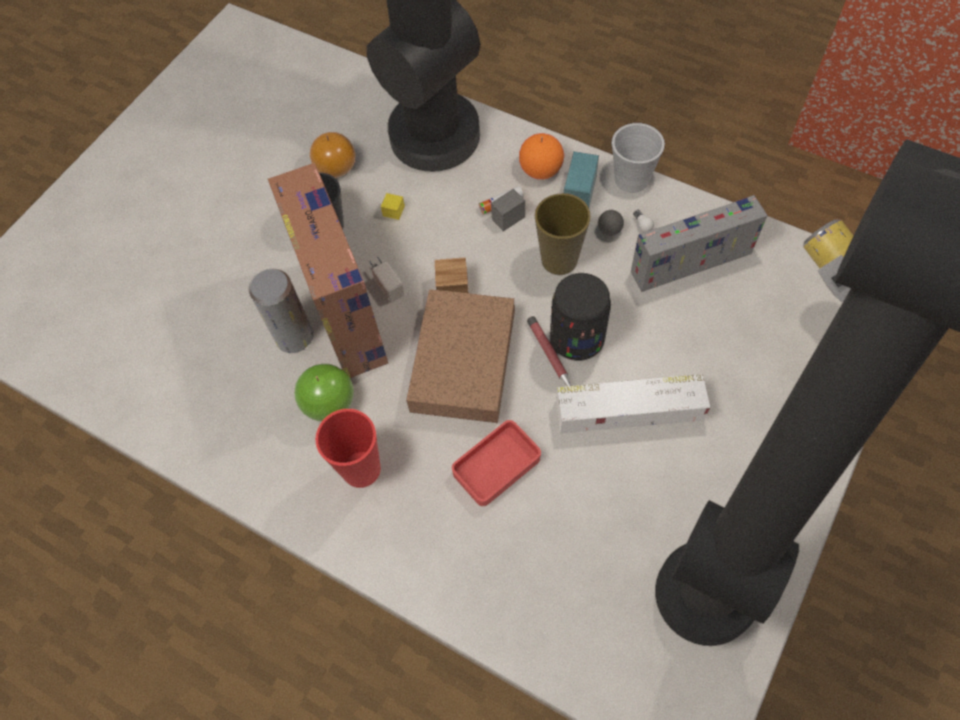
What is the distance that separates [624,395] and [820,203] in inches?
60.55

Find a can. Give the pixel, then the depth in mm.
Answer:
(281, 310), 1053 mm

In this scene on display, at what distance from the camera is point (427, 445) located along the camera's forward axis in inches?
42.62

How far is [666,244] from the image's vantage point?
1100 mm

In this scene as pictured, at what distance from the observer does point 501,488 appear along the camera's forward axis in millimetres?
1032

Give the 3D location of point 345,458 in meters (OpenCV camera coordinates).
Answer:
(-0.168, 0.123, 1.068)

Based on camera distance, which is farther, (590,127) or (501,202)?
(590,127)

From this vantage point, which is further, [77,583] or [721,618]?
[77,583]

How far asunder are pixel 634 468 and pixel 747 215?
0.364 metres

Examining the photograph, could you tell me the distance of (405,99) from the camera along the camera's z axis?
117.2 centimetres

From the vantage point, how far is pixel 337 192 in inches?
47.29

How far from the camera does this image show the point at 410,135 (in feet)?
4.181

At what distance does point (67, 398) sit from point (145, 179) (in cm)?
36.8

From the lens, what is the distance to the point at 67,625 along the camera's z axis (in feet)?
6.192

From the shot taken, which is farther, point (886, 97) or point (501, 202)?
point (886, 97)

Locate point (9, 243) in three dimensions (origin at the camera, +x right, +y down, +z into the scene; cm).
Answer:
(-69.2, -17.1, 125.9)

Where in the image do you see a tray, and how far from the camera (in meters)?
(496, 463), 1.064 meters

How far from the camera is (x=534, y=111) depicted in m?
2.517

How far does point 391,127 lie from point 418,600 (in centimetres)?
69.4
